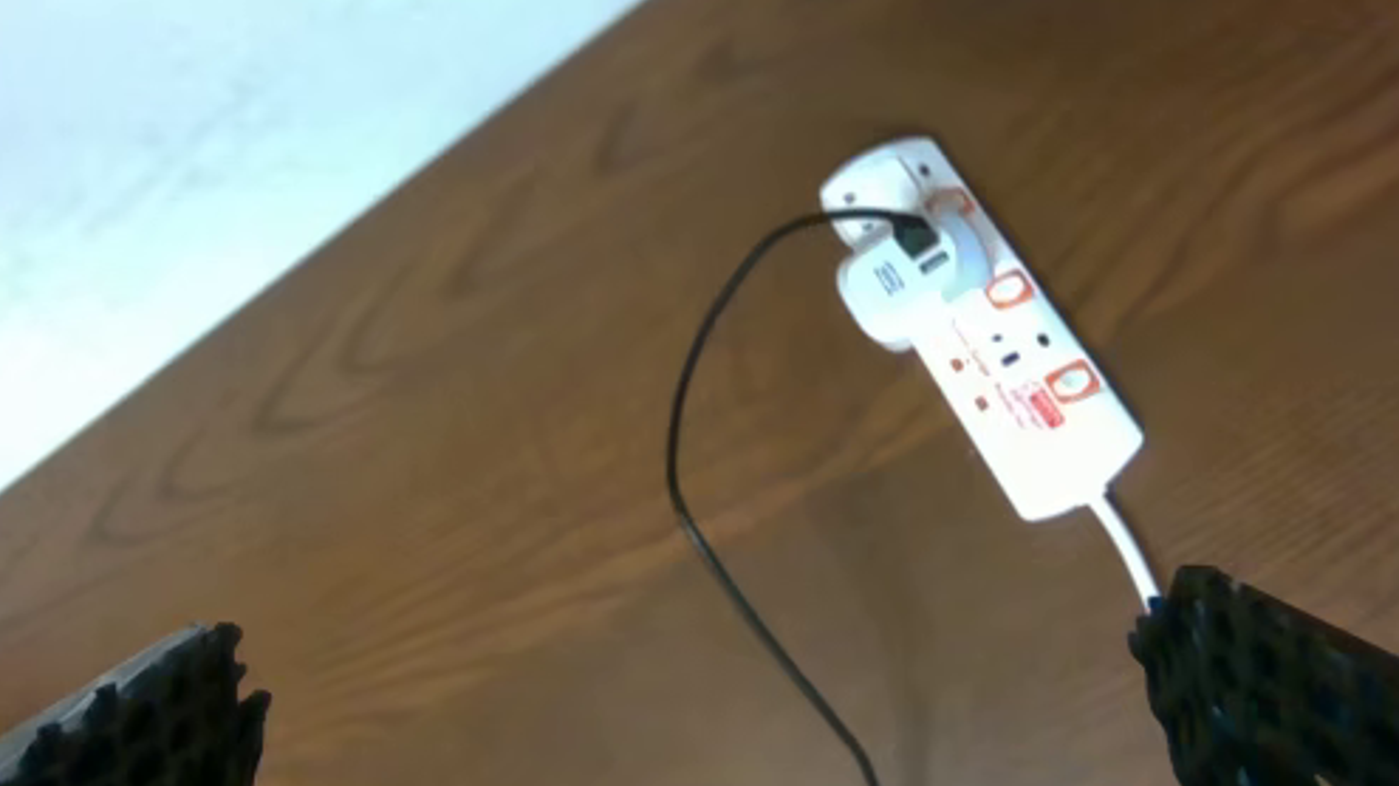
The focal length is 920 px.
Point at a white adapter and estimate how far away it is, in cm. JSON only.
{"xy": [942, 292], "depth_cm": 43.0}
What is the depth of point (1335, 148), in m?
0.426
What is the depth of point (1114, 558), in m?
0.421
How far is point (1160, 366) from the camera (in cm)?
43.5
